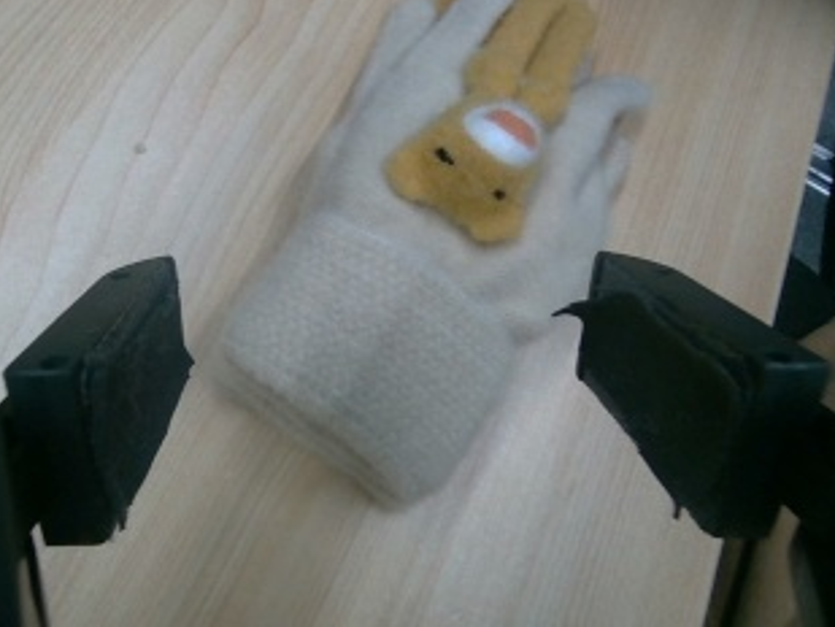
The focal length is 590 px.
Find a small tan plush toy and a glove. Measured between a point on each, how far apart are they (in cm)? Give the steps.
Small tan plush toy: at (463, 166), depth ≈ 15.4 cm
Glove: at (385, 317), depth ≈ 15.0 cm
Difference across the image ≈ 4.5 cm
Depth difference = 15.4 − 15.0 = 0.4 cm
Straight-line distance = √(difference across the image² + depth difference²) = √(4.5² + 0.4²) = 4.5 cm
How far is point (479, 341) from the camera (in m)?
0.156
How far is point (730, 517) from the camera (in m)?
0.073
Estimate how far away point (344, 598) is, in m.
0.168
